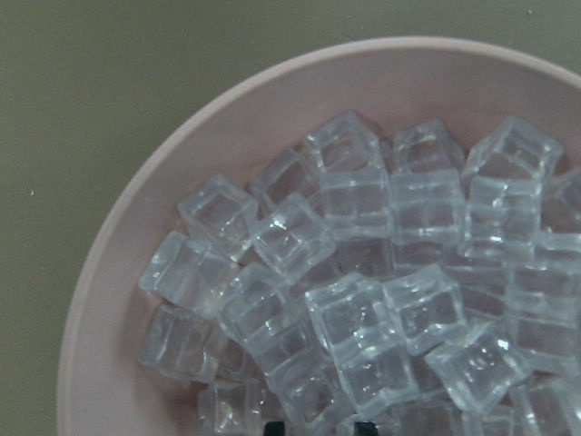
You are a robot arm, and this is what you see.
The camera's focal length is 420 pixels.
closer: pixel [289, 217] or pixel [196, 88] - Pixel [289, 217].
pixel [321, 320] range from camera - 15 cm.
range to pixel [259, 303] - 15 cm.
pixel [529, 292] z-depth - 14 cm.
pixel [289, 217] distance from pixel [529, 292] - 9 cm.
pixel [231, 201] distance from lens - 15 cm.
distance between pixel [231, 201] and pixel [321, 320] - 5 cm.
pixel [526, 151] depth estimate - 15 cm.
